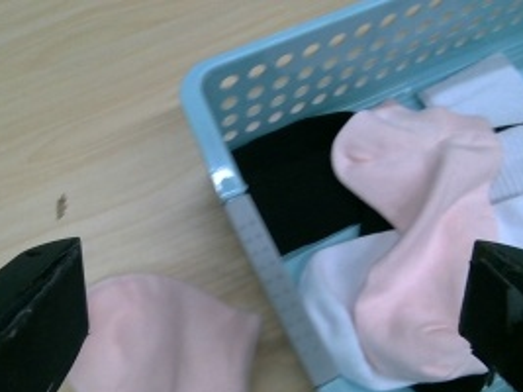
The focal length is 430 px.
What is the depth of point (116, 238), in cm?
25.5
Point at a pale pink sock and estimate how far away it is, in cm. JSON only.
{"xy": [416, 159], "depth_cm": 24.1}
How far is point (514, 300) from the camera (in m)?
0.078
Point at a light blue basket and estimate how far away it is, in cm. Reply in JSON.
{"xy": [363, 55], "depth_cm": 23.6}
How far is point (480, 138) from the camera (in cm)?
24.2
